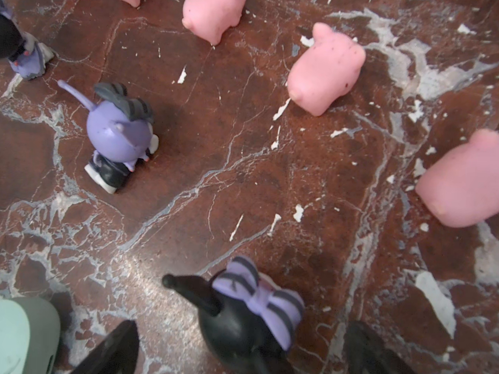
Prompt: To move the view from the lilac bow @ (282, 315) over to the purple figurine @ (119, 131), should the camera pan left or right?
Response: Left

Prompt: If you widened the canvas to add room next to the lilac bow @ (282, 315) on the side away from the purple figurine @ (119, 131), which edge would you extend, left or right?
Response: Right

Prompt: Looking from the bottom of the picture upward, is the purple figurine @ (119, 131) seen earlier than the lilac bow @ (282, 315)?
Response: No

